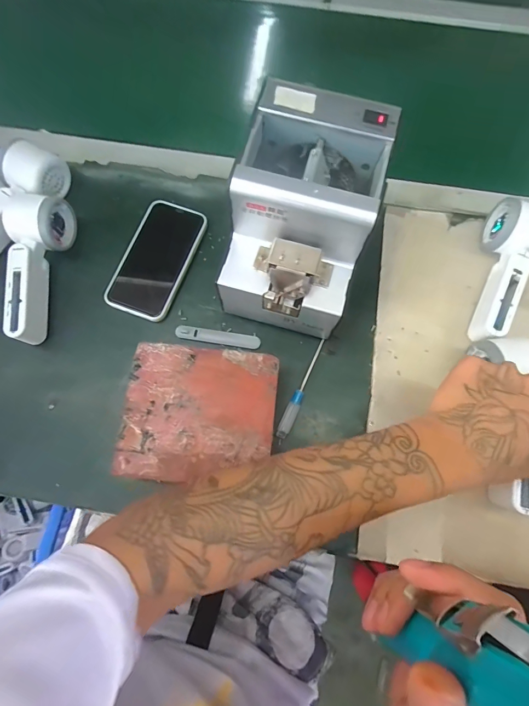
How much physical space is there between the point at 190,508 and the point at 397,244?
1.229 feet

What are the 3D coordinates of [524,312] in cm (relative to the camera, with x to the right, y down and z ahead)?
(30.6, -4.8, 42.5)

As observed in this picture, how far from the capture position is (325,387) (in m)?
0.396

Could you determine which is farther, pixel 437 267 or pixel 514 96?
pixel 514 96

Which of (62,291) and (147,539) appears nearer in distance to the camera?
(147,539)

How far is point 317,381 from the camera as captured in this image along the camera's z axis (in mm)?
397

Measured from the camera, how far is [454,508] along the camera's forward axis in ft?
1.186

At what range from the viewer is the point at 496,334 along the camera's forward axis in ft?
1.226

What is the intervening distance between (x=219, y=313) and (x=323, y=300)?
0.130 m

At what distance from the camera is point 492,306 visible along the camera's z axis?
1.253 feet

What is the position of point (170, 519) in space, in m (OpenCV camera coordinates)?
(-0.061, 0.108, 0.236)

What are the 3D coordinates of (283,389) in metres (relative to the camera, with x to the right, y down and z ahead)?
(0.021, 0.039, 0.389)

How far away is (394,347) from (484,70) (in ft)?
1.734

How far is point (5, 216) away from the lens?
15.41 inches

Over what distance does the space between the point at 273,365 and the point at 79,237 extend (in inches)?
11.22

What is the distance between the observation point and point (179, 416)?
0.343m

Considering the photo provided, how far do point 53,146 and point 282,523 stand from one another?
1.637 feet

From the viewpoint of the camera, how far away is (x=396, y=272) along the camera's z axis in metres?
0.432

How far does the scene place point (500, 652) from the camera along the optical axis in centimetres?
12.8

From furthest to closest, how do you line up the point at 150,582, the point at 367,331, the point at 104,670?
the point at 367,331 > the point at 150,582 > the point at 104,670

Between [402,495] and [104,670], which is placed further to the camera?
[402,495]

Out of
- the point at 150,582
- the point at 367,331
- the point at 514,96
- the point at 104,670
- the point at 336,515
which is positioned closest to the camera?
the point at 104,670

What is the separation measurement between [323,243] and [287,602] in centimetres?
44.4
